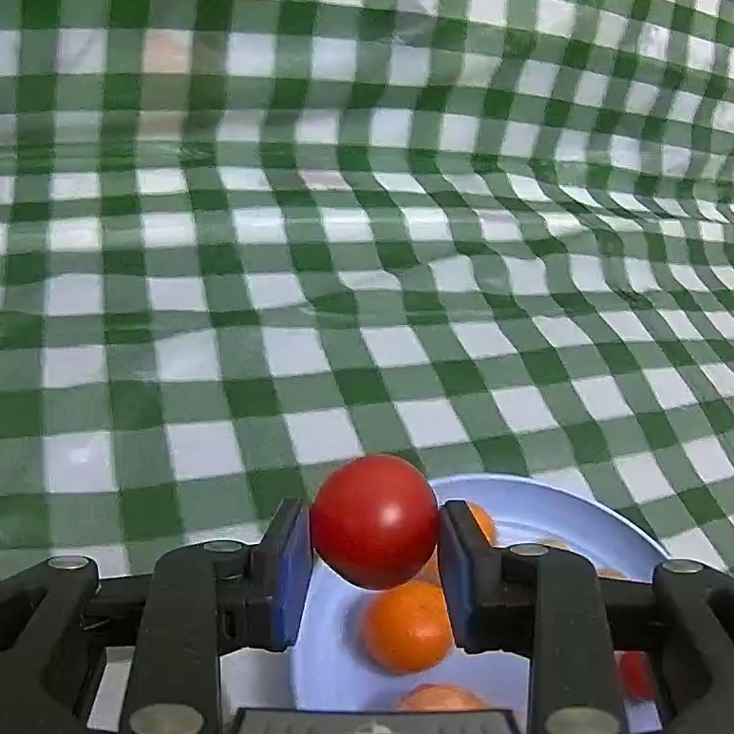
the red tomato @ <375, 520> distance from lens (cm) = 14
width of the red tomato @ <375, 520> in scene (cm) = 3
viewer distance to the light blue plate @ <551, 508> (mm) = 341
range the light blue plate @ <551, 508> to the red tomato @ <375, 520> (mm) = 222
